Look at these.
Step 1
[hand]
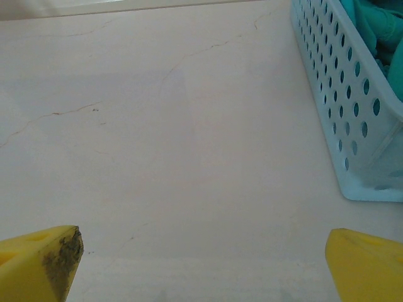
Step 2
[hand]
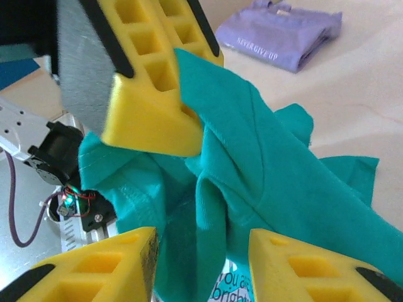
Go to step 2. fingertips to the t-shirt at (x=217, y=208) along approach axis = 0.9 cm.
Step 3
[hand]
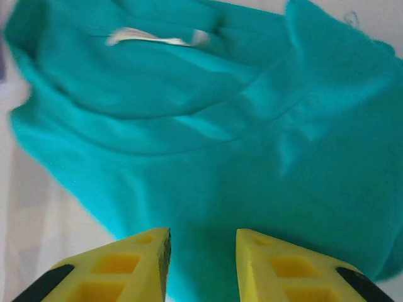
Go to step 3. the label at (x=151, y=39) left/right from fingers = Left by 3.3 cm.
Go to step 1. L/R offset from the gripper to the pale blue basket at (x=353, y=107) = Right by 8.3 cm.
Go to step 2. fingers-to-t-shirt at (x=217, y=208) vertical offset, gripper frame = Up by 0.8 cm.
